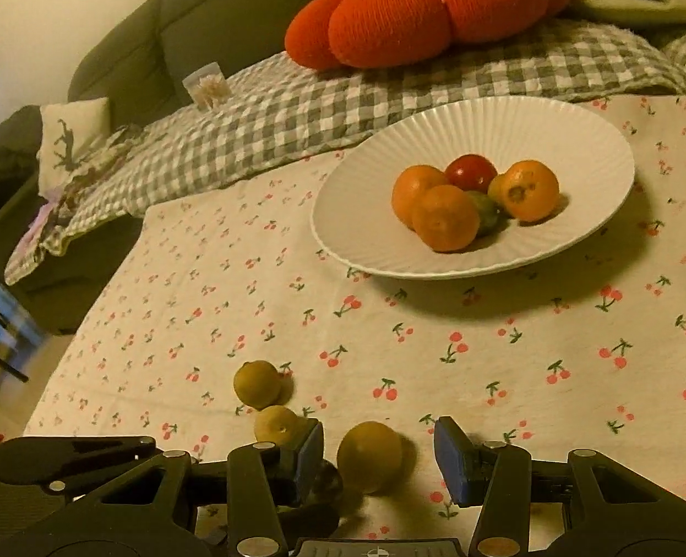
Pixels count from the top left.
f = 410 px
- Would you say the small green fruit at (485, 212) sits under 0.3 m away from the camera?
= Yes.
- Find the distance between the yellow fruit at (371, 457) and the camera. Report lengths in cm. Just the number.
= 15.7
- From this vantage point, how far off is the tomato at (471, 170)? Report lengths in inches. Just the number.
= 9.9
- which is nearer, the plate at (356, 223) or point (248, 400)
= point (248, 400)
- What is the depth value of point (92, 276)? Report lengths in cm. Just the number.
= 81.1
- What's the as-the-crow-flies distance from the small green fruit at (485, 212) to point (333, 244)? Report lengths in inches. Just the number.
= 3.6
